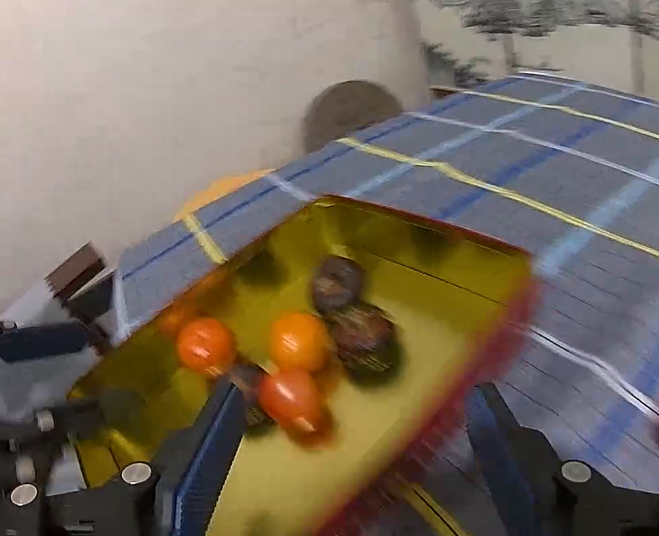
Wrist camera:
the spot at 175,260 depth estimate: 40.4 centimetres
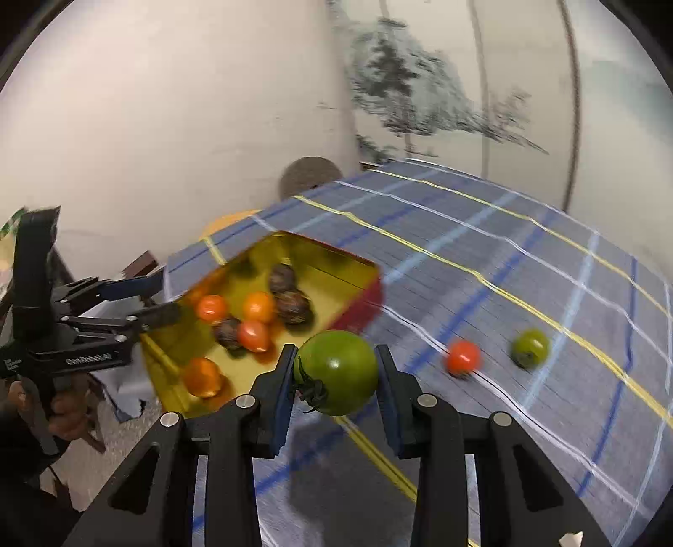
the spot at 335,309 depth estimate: 28.1 centimetres
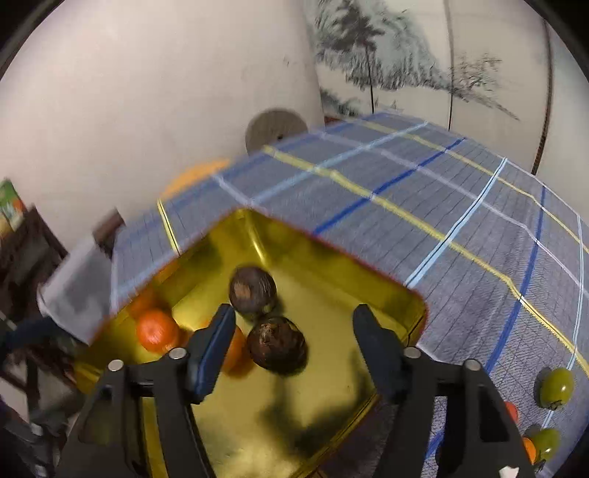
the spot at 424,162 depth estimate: 28.4 centimetres
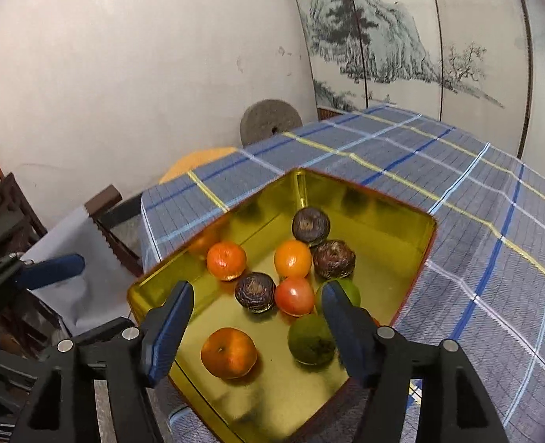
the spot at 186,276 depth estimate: 22.4 centimetres
